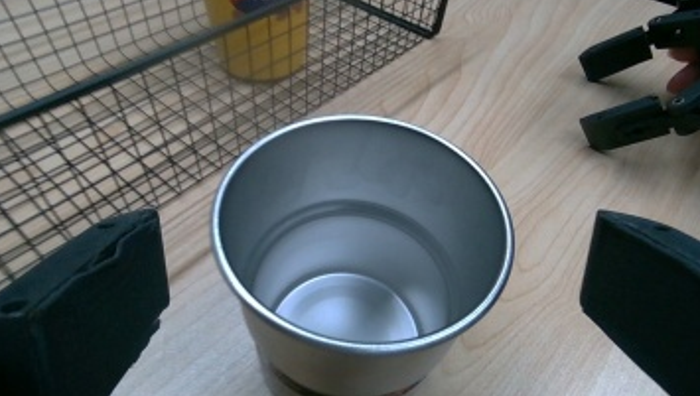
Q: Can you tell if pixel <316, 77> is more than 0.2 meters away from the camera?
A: Yes.
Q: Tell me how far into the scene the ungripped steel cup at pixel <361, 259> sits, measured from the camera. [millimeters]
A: Close to 180 millimeters.
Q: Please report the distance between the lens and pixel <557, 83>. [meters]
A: 0.316 meters from the camera.
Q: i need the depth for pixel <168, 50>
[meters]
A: Maybe 0.164 meters.
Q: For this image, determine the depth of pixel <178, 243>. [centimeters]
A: 20.0 centimeters or so.
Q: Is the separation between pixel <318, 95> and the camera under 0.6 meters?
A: Yes.
